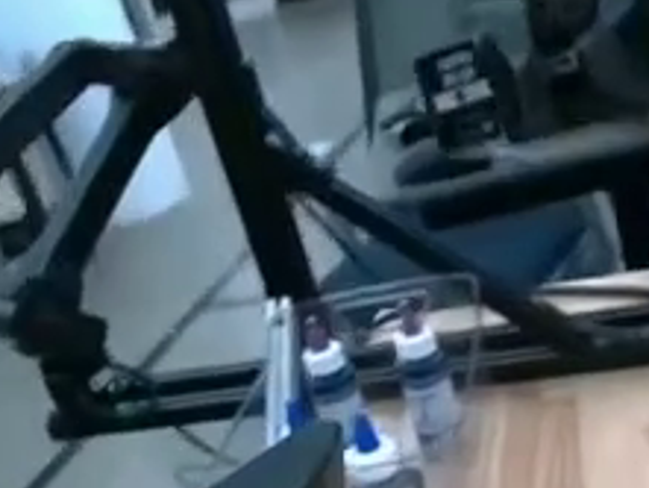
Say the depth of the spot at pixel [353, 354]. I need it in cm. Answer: 80.1 centimeters.
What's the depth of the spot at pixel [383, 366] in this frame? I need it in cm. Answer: 80.3 centimeters.
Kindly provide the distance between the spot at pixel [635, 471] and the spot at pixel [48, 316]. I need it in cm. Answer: 52.5 centimeters.
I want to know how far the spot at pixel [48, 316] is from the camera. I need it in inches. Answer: 34.2 inches.
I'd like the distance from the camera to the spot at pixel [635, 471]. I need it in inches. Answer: 23.9 inches.
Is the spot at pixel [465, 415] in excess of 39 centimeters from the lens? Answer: Yes.
